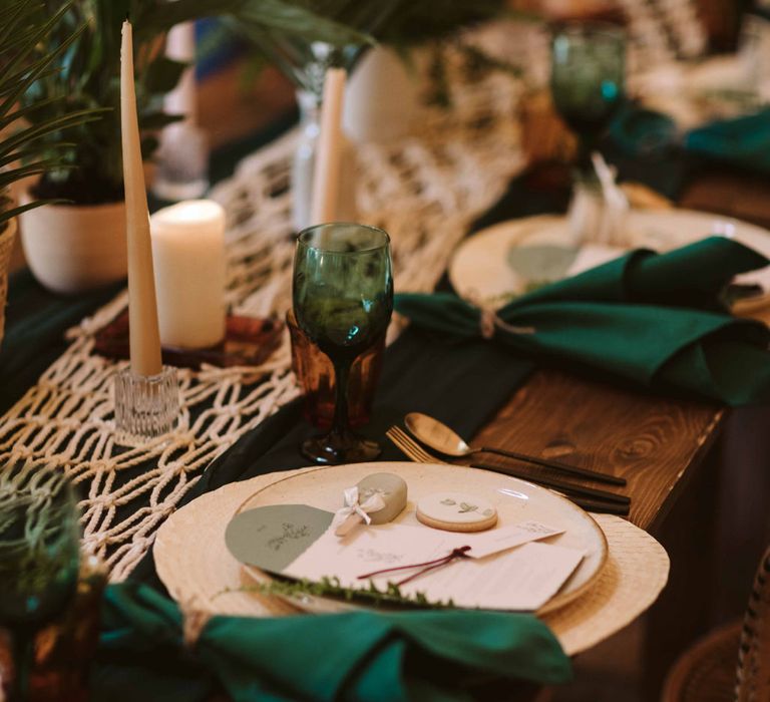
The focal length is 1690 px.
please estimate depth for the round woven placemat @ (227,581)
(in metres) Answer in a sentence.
The distance between the lens and the round woven placemat @ (227,581) is 1.08 metres.
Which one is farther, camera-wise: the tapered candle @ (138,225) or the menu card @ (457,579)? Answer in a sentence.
Measured from the camera, the farther of the tapered candle @ (138,225) and the menu card @ (457,579) is the tapered candle.
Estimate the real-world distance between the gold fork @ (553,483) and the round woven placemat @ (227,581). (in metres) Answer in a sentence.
Taking depth into account, the gold fork @ (553,483) and the round woven placemat @ (227,581) are 0.27 metres apart.
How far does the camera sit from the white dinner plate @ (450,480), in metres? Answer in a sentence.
Relative to the camera, the white dinner plate @ (450,480) sits at a depth of 1.20 metres.
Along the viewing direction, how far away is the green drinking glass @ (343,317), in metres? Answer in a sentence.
The scene depth at the green drinking glass @ (343,317) is 1.21 metres.
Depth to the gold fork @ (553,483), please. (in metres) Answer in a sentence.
Seen from the camera, the gold fork @ (553,483) lies at a depth of 1.23 metres.
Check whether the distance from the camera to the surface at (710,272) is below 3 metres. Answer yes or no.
Yes
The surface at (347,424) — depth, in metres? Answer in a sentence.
The range from the camera to the surface at (347,424) is 1.28 metres.
